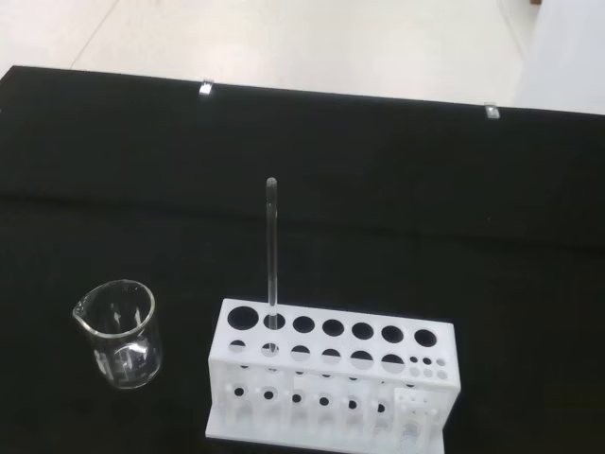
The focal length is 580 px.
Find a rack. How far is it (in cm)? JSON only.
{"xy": [330, 379], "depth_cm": 53.4}
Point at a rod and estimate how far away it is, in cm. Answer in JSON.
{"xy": [272, 248], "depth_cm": 50.9}
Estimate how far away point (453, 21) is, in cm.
273.3
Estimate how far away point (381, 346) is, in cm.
54.1
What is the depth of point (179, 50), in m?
2.37
